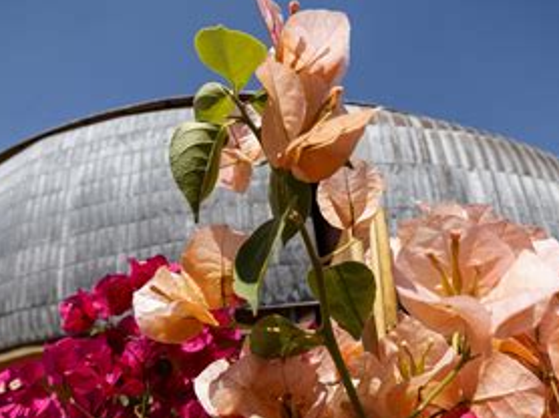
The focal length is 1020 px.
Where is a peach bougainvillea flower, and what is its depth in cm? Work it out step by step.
Location: (308, 93)
Opposite edges: (300, 13), (314, 181)
Apparent size = √((314 - 300)² + (181 - 13)²) = 169 px
Physical size ≈ 6.0 cm
Distance = focal length × physical size / apparent size = 1020 × 6.0 / 169 = 36.2 cm
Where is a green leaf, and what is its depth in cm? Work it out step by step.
Location: (196, 159)
Opposite edges: (196, 222), (200, 123)
Apparent size = √((200 - 196)² + (222 - 123)²) = 99 px
Physical size ≈ 3.7 cm
Distance = focal length × physical size / apparent size = 1020 × 3.7 / 99 = 38.1 cm
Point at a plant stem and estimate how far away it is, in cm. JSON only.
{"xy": [334, 346], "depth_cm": 35.6}
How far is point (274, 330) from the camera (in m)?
0.374
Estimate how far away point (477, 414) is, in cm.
37.0
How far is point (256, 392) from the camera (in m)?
0.373
